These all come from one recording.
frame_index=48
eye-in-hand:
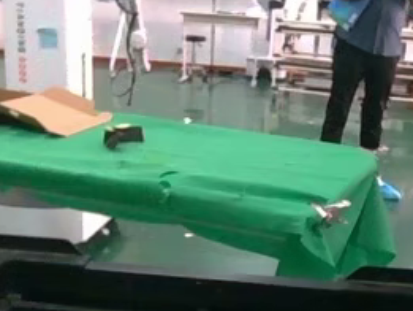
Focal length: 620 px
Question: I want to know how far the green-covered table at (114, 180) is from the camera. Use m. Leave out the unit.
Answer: 1.20

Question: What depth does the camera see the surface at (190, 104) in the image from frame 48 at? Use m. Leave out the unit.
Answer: 6.09

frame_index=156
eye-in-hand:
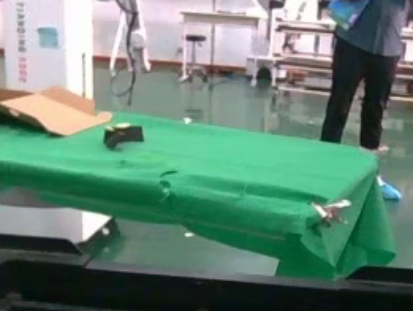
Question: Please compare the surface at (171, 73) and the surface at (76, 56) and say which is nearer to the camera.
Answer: surface at (76, 56)

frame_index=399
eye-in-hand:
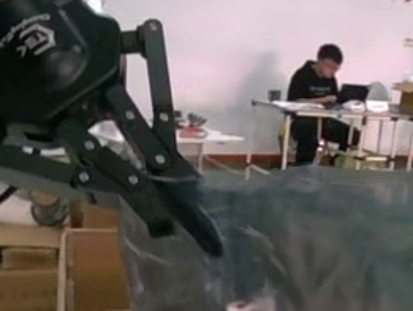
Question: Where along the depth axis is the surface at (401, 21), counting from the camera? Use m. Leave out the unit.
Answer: 5.73

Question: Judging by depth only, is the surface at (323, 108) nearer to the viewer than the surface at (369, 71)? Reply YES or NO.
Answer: YES

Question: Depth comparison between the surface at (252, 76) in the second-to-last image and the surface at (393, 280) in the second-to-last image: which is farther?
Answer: surface at (252, 76) in the second-to-last image

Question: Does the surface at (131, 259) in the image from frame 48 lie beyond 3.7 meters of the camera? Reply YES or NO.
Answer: NO

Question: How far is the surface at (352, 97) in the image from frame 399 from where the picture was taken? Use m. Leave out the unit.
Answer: 5.02

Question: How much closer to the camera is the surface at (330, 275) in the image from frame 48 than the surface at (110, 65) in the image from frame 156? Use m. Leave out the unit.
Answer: 5.40

